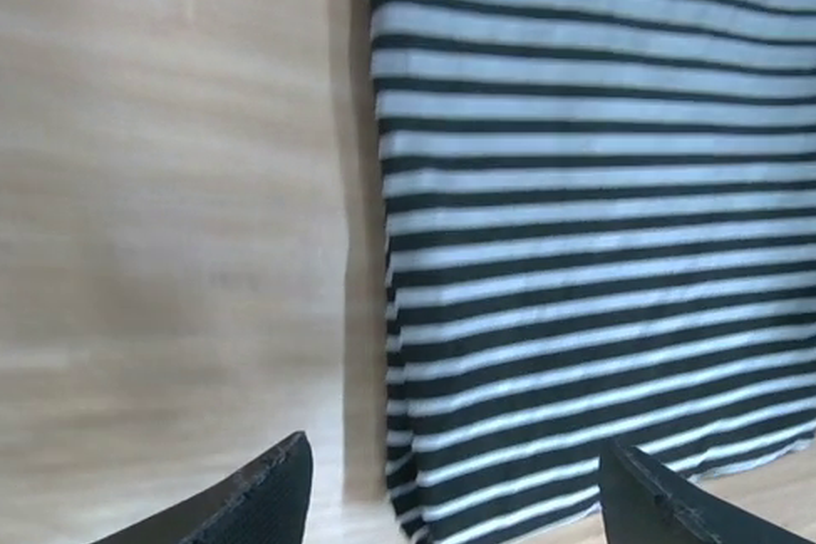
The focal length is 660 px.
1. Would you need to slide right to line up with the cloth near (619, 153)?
Yep.
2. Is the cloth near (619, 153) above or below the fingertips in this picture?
Above.
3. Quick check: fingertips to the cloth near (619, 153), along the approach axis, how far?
About 11.4 centimeters.
